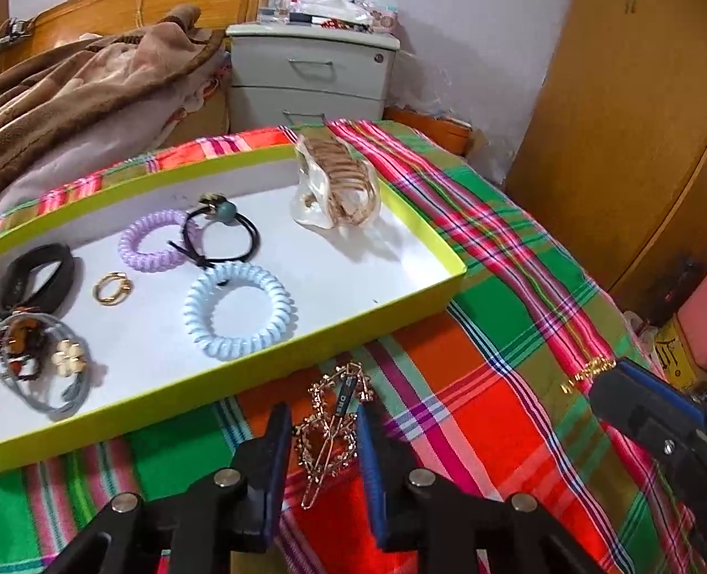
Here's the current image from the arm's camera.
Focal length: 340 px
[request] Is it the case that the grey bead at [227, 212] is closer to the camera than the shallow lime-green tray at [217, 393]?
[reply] no
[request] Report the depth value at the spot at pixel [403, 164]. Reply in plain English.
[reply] Approximately 29.8cm.
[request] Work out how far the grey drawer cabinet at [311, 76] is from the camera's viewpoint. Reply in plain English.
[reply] Maybe 69.8cm.
